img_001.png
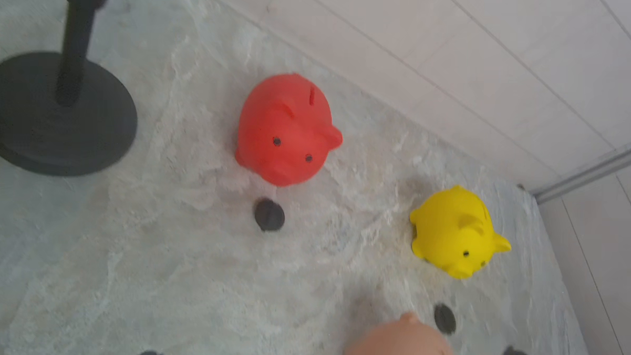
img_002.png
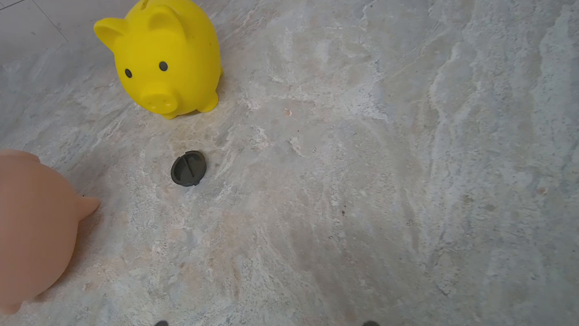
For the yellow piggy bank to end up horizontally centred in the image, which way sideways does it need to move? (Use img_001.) left
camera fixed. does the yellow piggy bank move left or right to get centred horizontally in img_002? right
